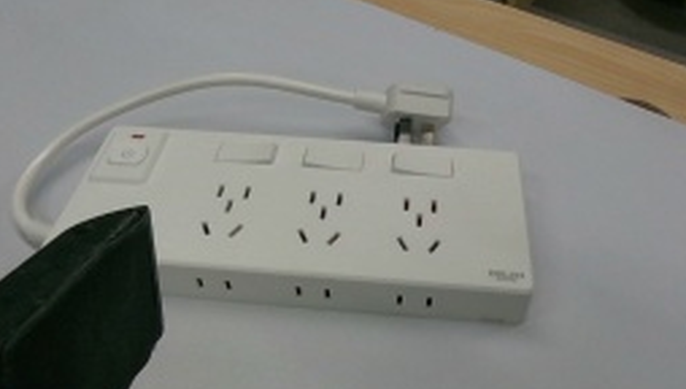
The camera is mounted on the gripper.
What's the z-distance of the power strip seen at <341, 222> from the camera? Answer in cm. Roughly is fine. 26 centimeters.
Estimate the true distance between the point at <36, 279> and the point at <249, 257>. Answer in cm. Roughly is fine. 18 centimeters.
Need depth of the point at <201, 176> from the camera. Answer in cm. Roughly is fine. 29 centimeters.
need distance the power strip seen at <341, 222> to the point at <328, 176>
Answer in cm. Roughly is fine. 3 centimeters.
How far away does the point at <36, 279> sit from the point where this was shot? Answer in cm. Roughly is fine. 7 centimeters.
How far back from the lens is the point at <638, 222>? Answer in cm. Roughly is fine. 29 centimeters.
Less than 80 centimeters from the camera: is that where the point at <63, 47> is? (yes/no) Yes.
